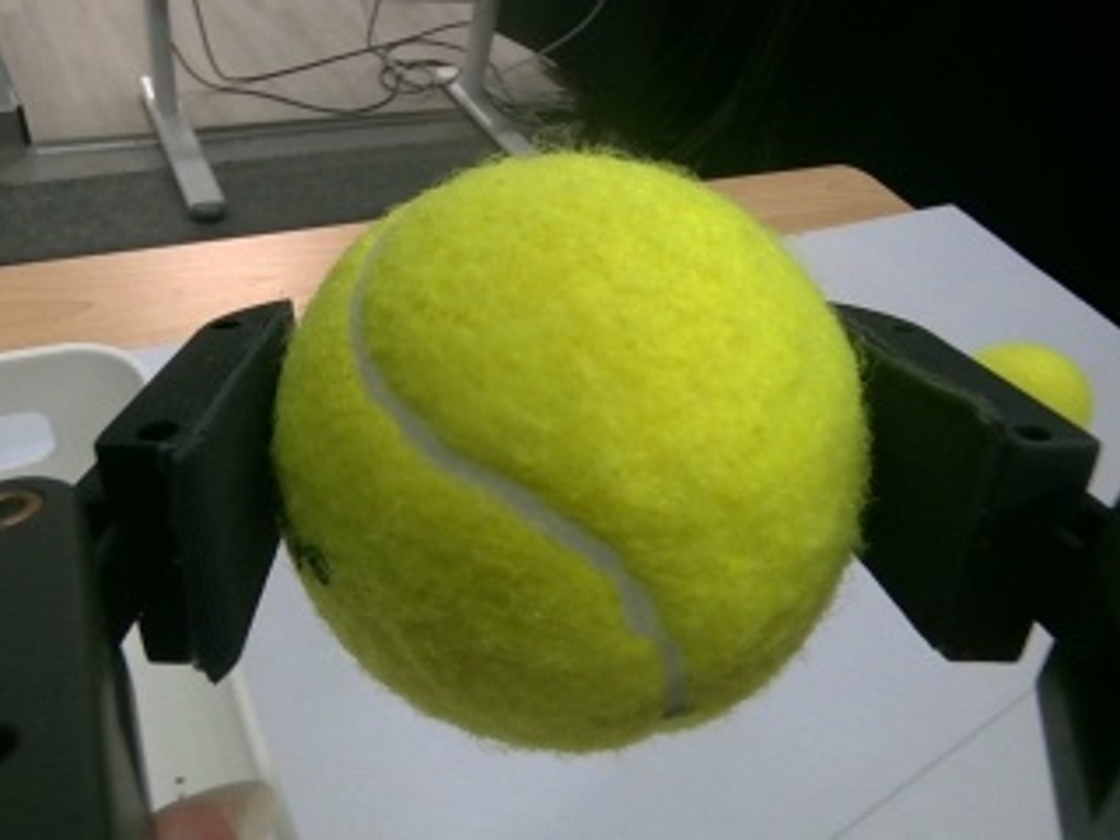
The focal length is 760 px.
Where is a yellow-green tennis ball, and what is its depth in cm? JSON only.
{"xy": [572, 446], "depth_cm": 5.5}
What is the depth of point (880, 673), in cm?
31.0
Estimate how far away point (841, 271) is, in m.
0.528
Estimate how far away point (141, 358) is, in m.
0.341
